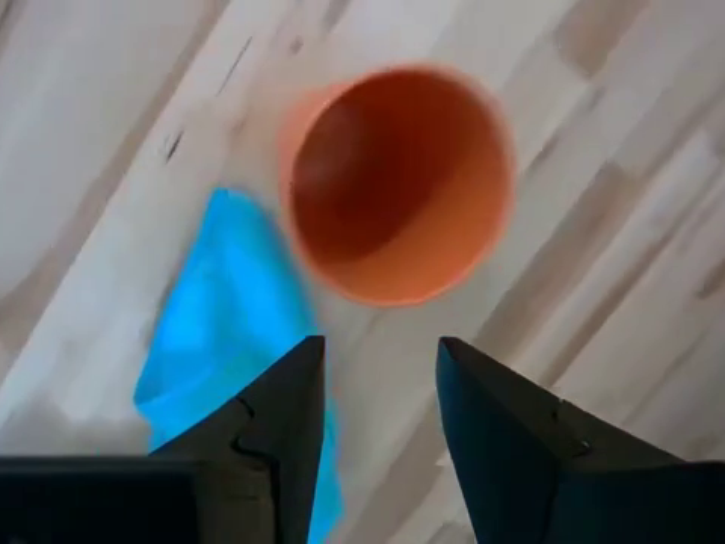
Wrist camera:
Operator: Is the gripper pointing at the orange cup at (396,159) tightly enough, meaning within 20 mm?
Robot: Nope.
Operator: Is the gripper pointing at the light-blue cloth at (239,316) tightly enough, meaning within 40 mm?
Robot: Nope.
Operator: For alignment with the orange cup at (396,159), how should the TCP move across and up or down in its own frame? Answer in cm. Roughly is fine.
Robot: 1 cm to the right and 3 cm up.
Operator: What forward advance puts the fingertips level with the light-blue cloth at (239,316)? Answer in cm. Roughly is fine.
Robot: 12 cm.
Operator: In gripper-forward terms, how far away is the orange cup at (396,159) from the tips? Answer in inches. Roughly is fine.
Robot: 6 in.
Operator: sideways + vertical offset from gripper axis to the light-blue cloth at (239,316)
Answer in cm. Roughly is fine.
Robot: 6 cm to the left and 5 cm down.
